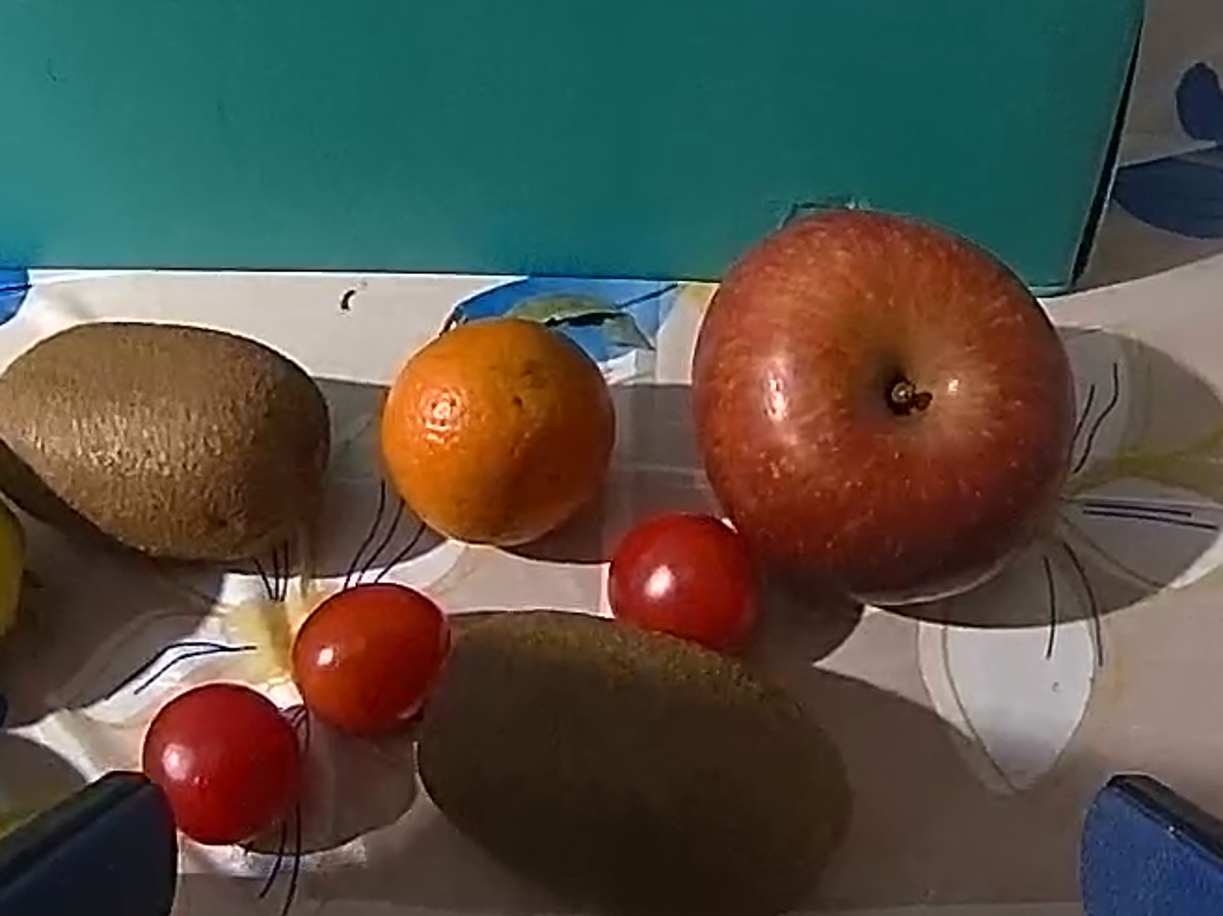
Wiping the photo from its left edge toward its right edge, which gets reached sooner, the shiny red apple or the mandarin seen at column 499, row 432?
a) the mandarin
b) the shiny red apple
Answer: a) the mandarin
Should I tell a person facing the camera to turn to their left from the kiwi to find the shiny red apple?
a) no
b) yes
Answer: b) yes
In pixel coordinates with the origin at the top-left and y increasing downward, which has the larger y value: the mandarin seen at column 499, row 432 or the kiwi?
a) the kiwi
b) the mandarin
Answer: a) the kiwi
